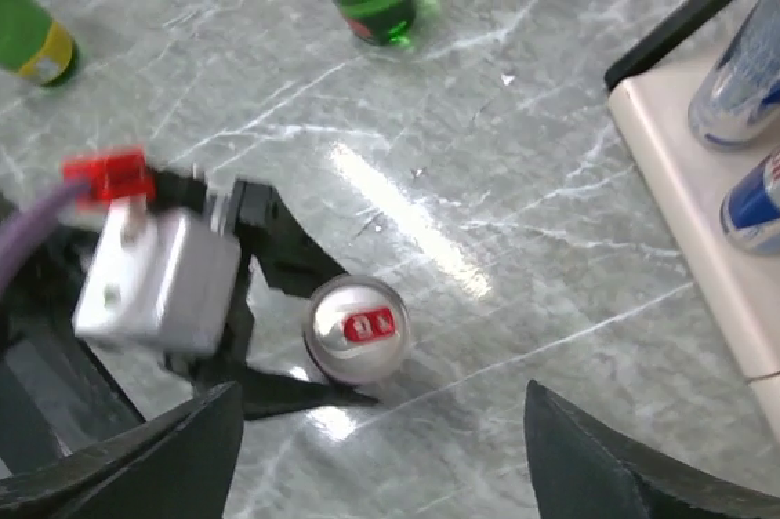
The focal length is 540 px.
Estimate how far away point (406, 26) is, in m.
0.454
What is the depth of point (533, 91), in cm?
43.2
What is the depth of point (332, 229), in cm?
45.0
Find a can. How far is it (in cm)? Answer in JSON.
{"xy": [773, 58], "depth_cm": 28.3}
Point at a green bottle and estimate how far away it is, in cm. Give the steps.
Pixel: (369, 24)
Opposite edges: (348, 22), (412, 22)
Size in pixels = 412 - 348 = 64 px
Real size ≈ 5.3 cm
Depth = focal length × real size / size in pixels = 540 × 5.3 / 64 = 44.7 cm
